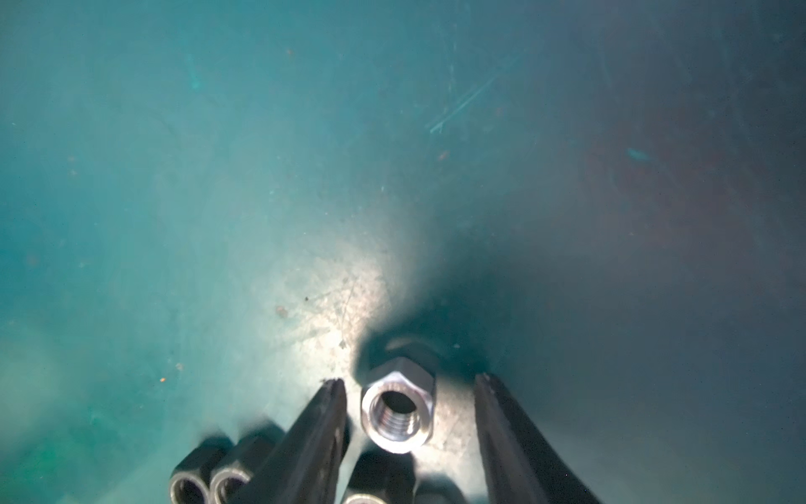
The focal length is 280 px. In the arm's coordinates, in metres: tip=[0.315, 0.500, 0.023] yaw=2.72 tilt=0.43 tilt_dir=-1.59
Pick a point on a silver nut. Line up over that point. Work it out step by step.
Silver nut: pixel (398, 412)
Where the gripper would land: (415, 409)
Error right in the picture ≈ -0.006 m
Error up in the picture ≈ -0.003 m
Picture right, in the arm's axes = (cos(yaw), sin(yaw)) = (cos(2.72), sin(2.72)) = (-0.912, 0.409)
Picture up, in the arm's axes = (-sin(yaw), cos(yaw)) = (-0.409, -0.912)
Move = error right × picture right + error up × picture up = -0.006 × (-0.912, 0.409) + (-0.003) × (-0.409, -0.912) = (0.007, 0.000) m
New position = tip + move = (0.315, 0.500) + (0.007, 0.000) = (0.322, 0.500) m
Distance to move = √(0.007² + 0.000²) = 0.007 m
Lined up already (within 0.02 m)? 0.007 < 0.02, so yes
